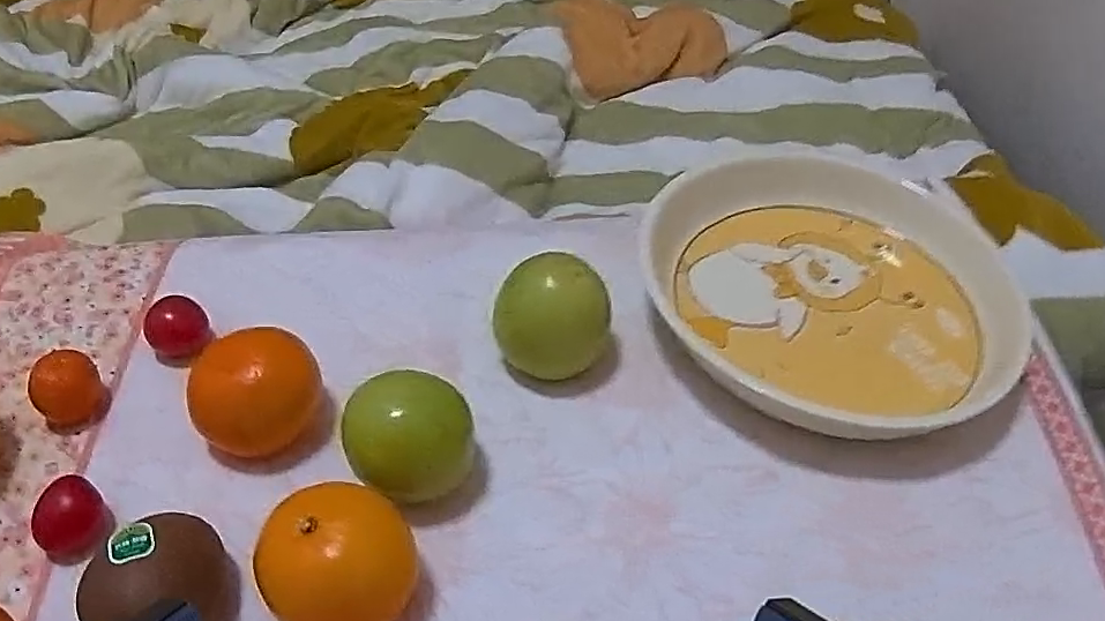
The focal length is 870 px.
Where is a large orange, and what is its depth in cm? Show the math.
Pixel: (333, 559)
Edge pixels: (263, 598), (408, 526)
Size in pixels = sqrt((408 - 263)**2 + (598 - 526)**2) = 162 px
True size ~ 5.6 cm
Distance = focal length * true size / size in pixels = 870 * 5.6 / 162 = 30.1 cm
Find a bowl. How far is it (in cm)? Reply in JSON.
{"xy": [852, 308], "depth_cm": 40.1}
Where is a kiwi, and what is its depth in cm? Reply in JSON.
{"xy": [154, 559], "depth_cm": 28.9}
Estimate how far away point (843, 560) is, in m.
0.316
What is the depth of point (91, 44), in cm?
102.8
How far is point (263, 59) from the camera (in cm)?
100.3
